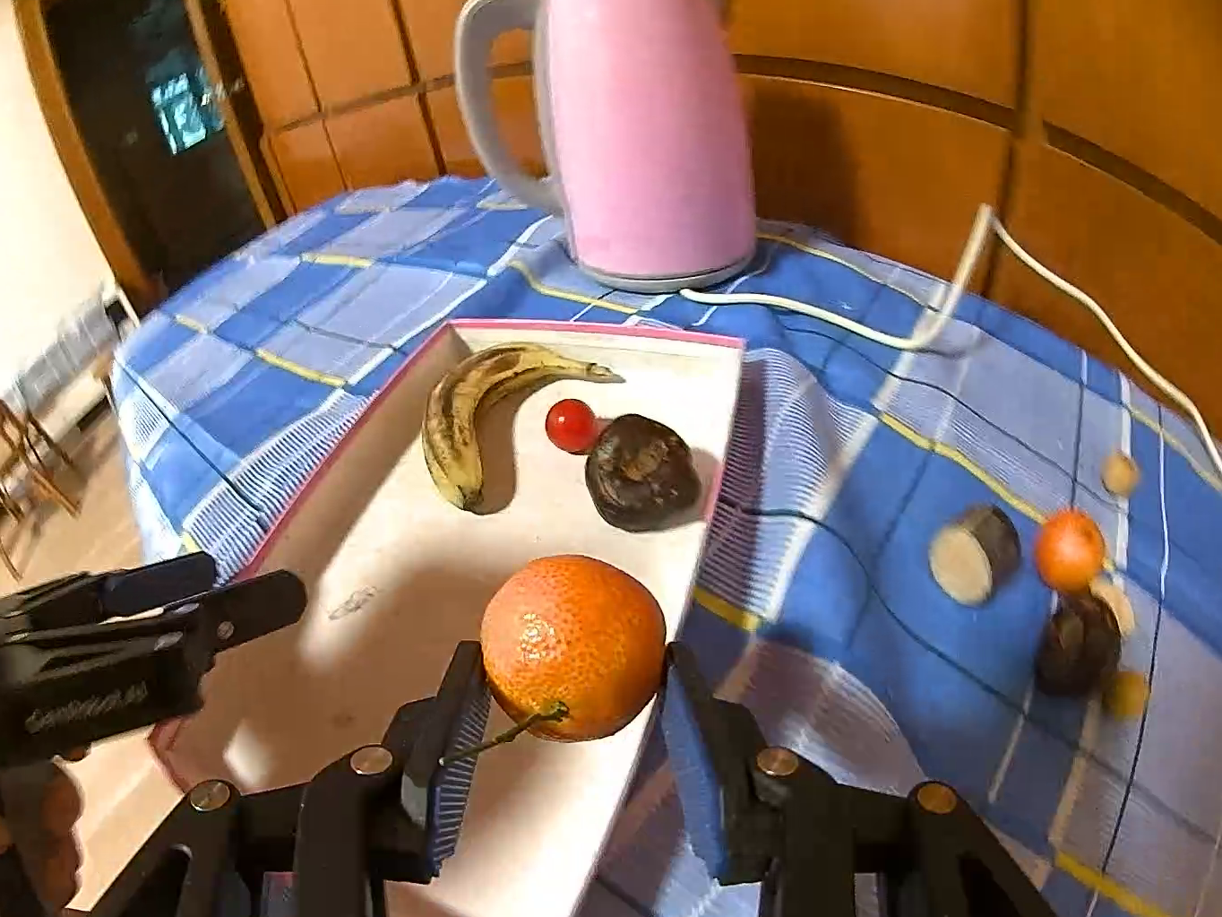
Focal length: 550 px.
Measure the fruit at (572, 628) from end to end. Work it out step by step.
Physical size ≈ 3.8 cm
Opposite edges: (572, 555), (572, 739)
Apparent size = 739 - 555 = 184 px
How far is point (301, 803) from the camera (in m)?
0.065
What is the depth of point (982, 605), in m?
0.186
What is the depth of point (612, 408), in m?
0.288
